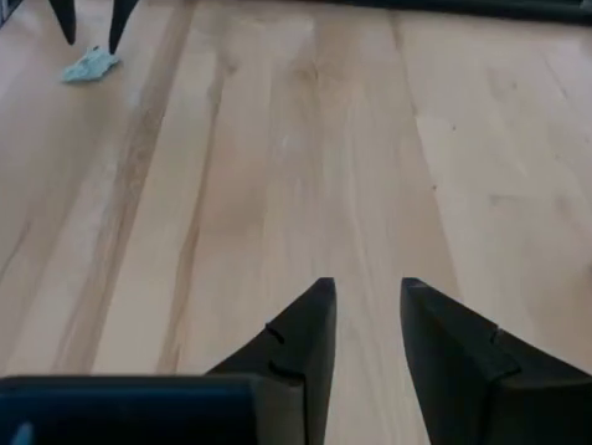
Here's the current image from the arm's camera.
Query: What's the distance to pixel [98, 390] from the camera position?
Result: 36 mm
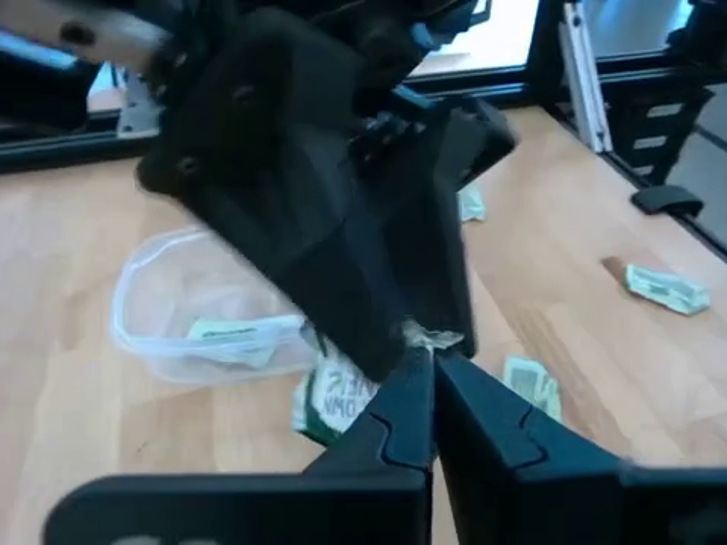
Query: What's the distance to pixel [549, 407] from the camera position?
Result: 260 mm
